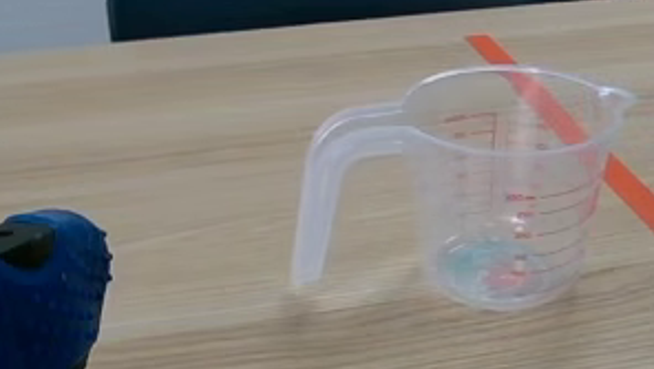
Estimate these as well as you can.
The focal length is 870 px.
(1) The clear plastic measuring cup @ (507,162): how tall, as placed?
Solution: The clear plastic measuring cup @ (507,162) rises 88 mm from the table.
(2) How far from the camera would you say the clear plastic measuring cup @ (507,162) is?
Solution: The estimated depth of the clear plastic measuring cup @ (507,162) from the camera is 328 mm.
